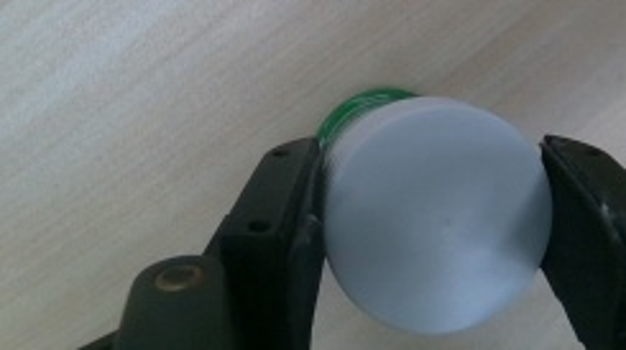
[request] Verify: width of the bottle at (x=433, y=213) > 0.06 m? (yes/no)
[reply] No.
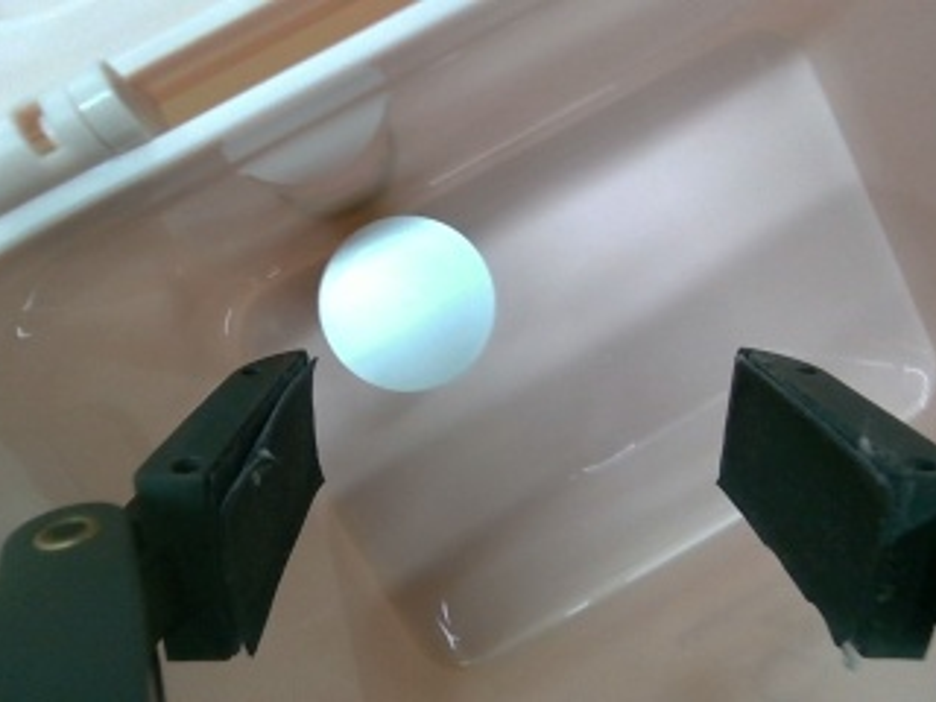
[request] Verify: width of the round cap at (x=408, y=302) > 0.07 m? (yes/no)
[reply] No.
